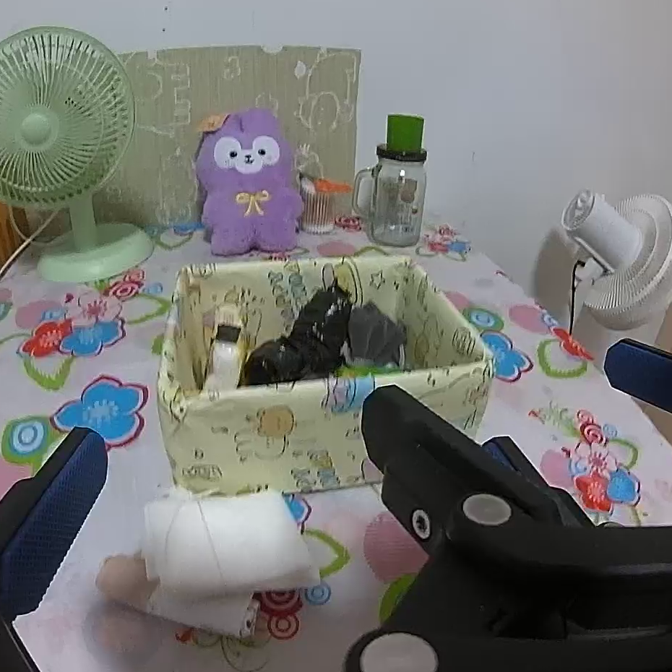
From the camera's view, would pushing the green lid on its left side make it slide toward the green desk fan located at <45, 121>? Answer: No
The arm sets a ruler down so it separates the green lid from the green desk fan located at <45, 121>. Which side of the ruler is the green lid on in the image, right or left? Answer: Right
Reading across the image the way English is read, which one comes earlier, the purple plush toy or the white fan located at <635, 248>? Answer: The purple plush toy
Would moving the gripper rightward in the image take it from the purple plush toy toward the white fan located at <635, 248>? Answer: Yes
For a loop over y counting up from 0 in top-left-origin pixel coordinates, which is reached first, the white fan located at <635, 248> or the green desk fan located at <45, 121>? Answer: The green desk fan
